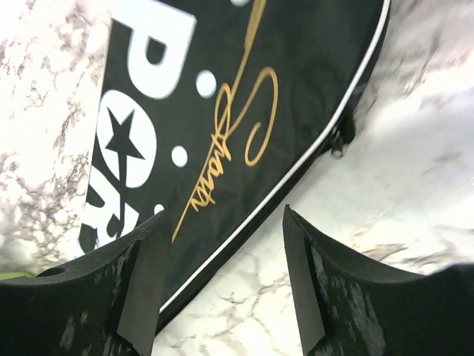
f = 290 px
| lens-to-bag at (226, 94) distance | 8.9 in. |
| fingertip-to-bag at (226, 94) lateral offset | Left 0.1 in. |
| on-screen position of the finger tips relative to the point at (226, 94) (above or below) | Below. |
